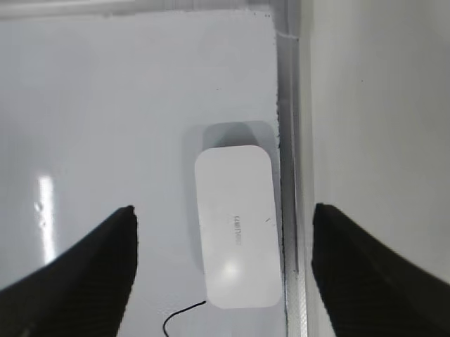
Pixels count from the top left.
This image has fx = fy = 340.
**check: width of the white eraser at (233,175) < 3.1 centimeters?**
no

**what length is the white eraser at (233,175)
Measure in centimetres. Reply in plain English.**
13.2 centimeters end to end.

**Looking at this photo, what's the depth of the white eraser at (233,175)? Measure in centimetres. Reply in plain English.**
That's 27.2 centimeters.

